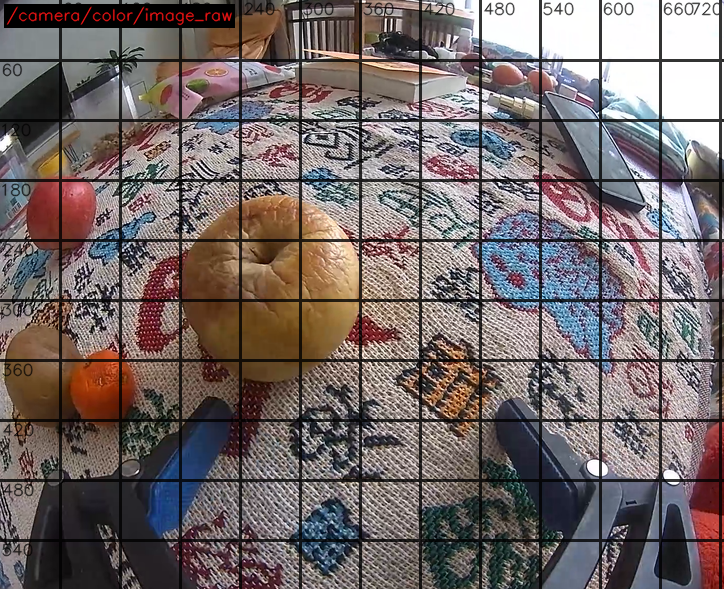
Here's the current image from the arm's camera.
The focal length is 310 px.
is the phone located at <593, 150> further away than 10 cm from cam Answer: Yep
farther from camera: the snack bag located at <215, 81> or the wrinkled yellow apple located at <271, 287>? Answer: The snack bag
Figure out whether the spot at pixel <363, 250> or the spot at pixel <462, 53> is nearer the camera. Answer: The spot at pixel <363, 250>
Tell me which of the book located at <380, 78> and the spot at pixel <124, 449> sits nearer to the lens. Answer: The spot at pixel <124, 449>
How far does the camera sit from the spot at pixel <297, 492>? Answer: 9.0 cm
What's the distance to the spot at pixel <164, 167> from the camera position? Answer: 23.3 cm
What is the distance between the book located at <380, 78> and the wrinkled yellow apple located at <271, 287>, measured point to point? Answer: 34.0 cm
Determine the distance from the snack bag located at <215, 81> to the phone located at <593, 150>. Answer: 44.5 cm
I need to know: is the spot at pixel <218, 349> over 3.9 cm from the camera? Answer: Yep
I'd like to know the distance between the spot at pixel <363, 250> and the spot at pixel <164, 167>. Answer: 22.2 cm
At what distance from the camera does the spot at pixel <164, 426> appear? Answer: 10.1 cm
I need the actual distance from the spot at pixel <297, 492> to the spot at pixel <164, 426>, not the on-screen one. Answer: 6.1 cm
